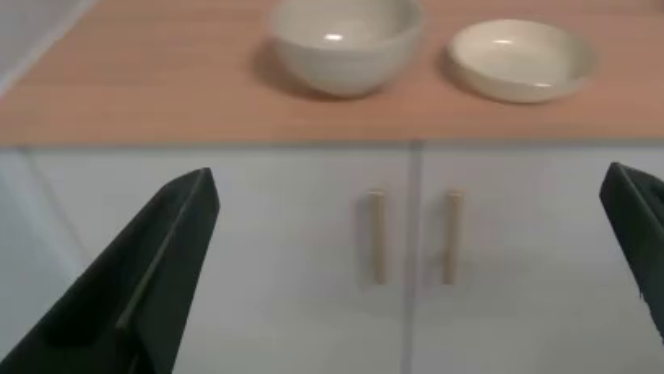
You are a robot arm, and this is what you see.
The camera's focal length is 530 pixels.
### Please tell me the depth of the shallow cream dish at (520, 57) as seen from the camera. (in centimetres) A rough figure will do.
55 cm

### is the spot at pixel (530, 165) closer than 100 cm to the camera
yes

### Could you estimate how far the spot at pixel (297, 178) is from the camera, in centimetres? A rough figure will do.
52 cm

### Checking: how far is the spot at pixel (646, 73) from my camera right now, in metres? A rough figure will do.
0.52 m

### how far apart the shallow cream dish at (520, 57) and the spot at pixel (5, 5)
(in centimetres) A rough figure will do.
53 cm

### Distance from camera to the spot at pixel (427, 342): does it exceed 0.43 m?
yes

